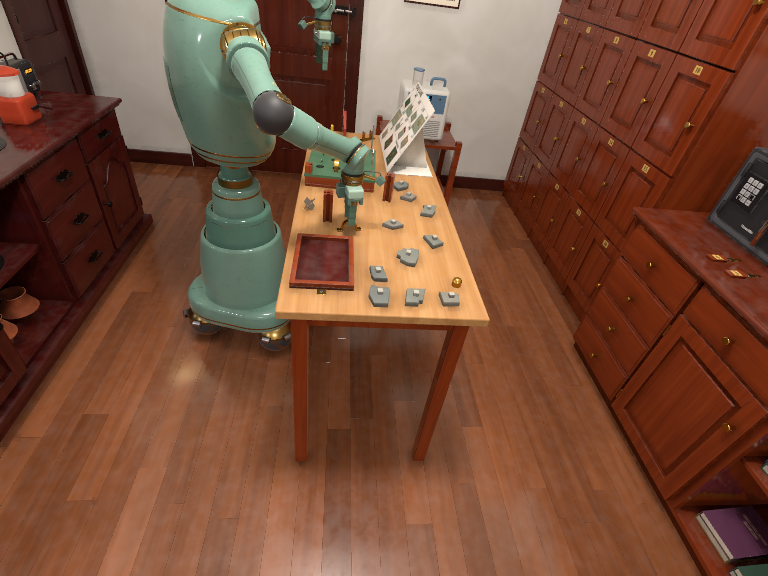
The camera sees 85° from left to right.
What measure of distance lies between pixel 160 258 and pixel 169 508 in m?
1.440

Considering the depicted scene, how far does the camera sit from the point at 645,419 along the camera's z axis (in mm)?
1621

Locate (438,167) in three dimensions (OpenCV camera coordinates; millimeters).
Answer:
(437, -966, 3371)

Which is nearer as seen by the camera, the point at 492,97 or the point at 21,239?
the point at 21,239

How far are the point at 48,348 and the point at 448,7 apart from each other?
291.8cm

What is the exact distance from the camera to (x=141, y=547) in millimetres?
1282

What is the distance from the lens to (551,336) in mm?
2240

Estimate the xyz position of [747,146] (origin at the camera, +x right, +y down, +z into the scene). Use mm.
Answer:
(1429, -556, 1654)

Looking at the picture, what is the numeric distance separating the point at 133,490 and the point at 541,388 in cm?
167.4

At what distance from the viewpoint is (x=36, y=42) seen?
2.398 metres

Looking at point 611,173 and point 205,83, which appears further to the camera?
point 611,173

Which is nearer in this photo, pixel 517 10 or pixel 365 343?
pixel 365 343

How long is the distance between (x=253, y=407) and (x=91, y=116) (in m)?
1.529

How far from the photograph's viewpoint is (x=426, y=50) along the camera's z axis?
113.81 inches

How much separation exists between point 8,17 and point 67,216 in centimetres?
116.0

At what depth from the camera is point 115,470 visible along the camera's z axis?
1.448m

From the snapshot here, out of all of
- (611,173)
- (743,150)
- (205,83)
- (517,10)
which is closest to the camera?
(205,83)

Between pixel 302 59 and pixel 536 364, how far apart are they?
2.465m

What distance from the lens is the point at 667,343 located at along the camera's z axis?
1.530 metres

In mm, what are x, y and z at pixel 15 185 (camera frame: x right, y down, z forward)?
(-1360, -378, 1553)

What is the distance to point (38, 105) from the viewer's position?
5.897 ft

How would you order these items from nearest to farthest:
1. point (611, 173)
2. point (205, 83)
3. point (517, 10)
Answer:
point (205, 83) < point (611, 173) < point (517, 10)

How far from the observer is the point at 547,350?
2.153 metres
